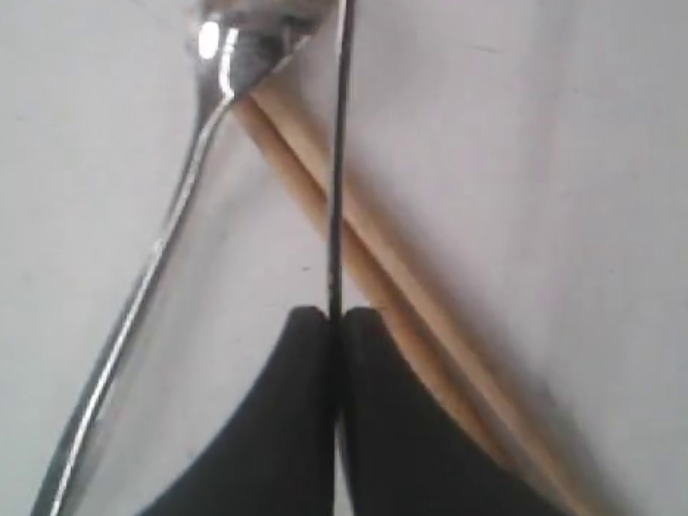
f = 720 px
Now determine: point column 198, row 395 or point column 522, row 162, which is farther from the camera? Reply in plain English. That's point column 198, row 395.
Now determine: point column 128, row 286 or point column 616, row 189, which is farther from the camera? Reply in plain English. That's point column 128, row 286.
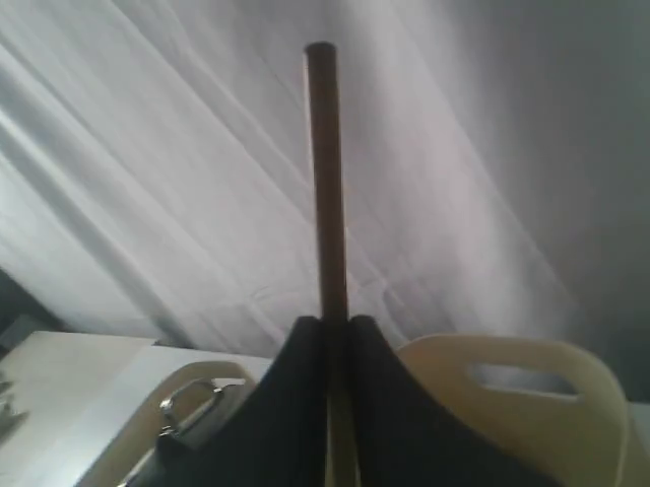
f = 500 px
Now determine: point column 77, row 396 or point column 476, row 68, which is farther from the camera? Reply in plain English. That's point column 77, row 396.
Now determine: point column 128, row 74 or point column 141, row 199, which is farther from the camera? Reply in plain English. That's point column 141, row 199.
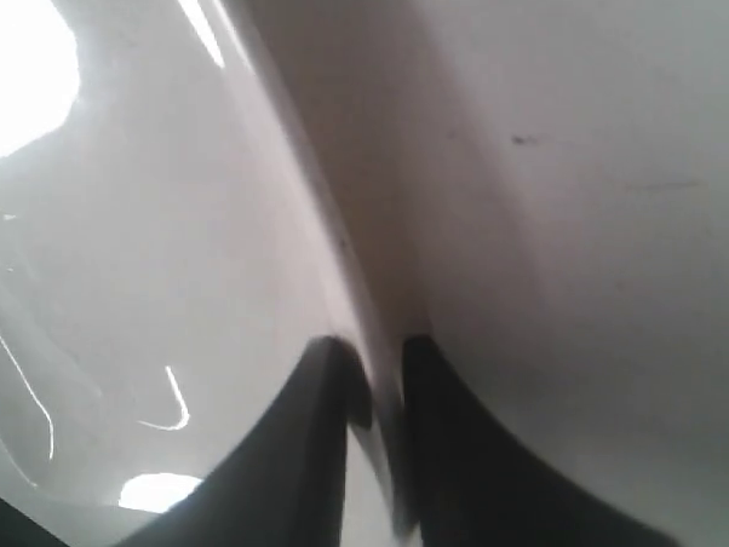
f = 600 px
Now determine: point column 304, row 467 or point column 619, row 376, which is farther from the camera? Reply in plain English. That's point column 619, row 376.
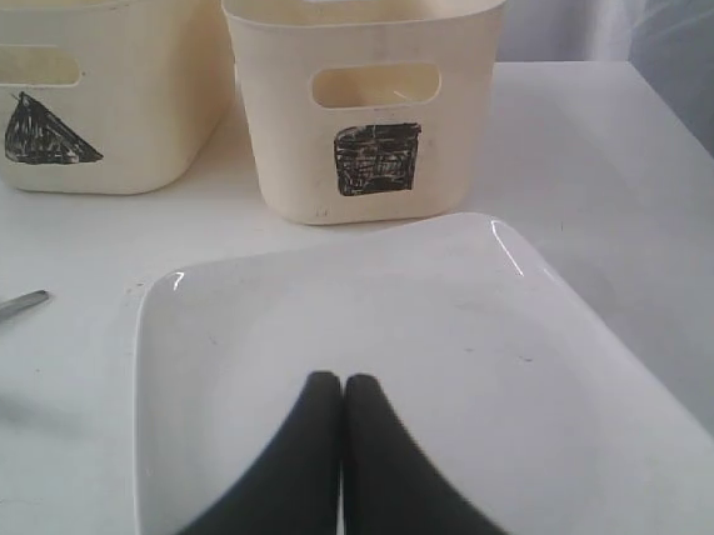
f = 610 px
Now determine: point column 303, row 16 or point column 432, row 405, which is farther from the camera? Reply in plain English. That's point column 303, row 16.
